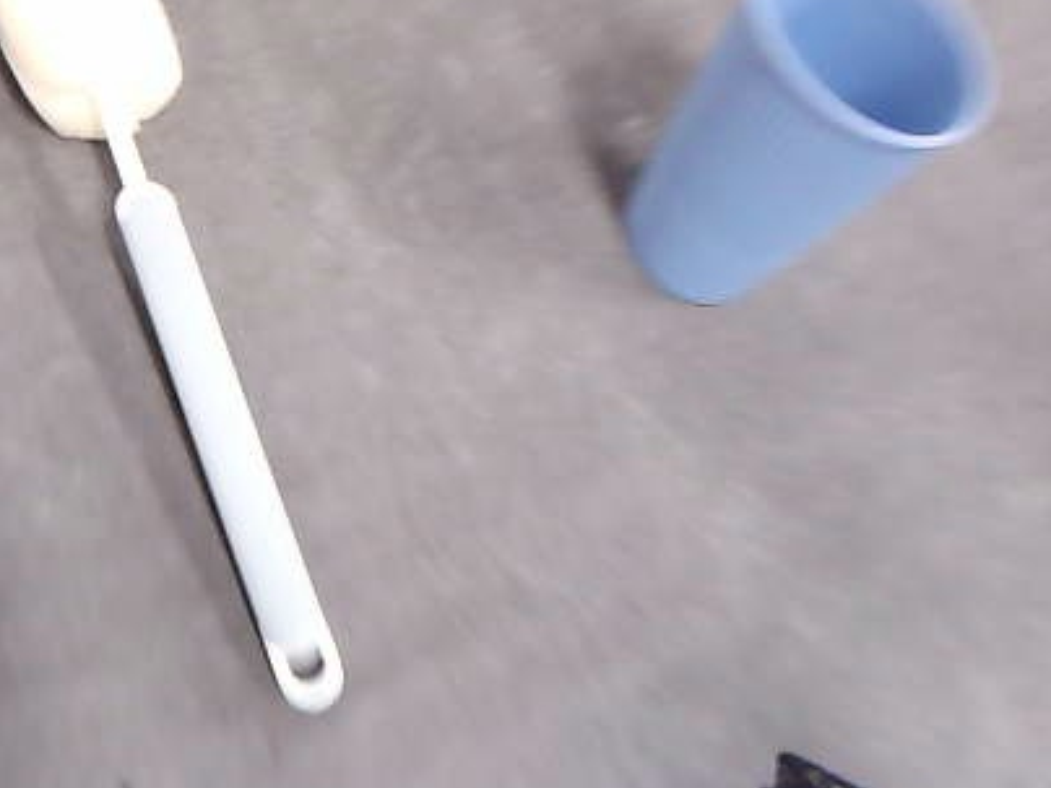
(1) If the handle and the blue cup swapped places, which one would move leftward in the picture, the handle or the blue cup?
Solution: the blue cup
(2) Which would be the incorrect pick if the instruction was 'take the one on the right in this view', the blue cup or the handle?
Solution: the handle
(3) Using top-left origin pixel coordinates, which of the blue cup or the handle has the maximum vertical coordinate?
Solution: the handle
